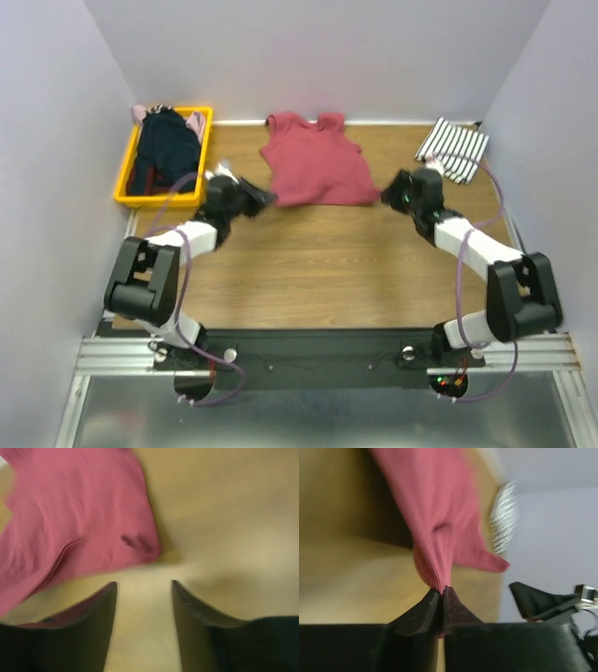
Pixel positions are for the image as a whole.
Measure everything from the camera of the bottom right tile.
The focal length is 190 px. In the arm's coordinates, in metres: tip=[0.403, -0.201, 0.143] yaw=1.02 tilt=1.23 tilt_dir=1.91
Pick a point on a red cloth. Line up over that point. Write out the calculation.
Red cloth: at (434, 506)
Where the gripper would land: (345, 579)
Offset right in the image ≈ 0.139 m
Offset up in the image ≈ 0.105 m
Image right, in the arm's axes = (cos(yaw), sin(yaw)) = (cos(1.02), sin(1.02)) = (0.523, 0.852)
Image up, in the arm's axes = (-sin(yaw), cos(yaw)) = (-0.852, 0.523)
Move = offset right × image right + offset up × image up = 0.139 × (0.523, 0.852) + 0.105 × (-0.852, 0.523) = (-0.017, 0.173) m
Target = tip + move = (0.403, -0.201) + (-0.017, 0.173) = (0.386, -0.028) m
Length of the move = √((-0.017)² + 0.173²) = 0.174 m
Lined up before the move (within 0.02 m)? 0.174 ≥ 0.02, so no
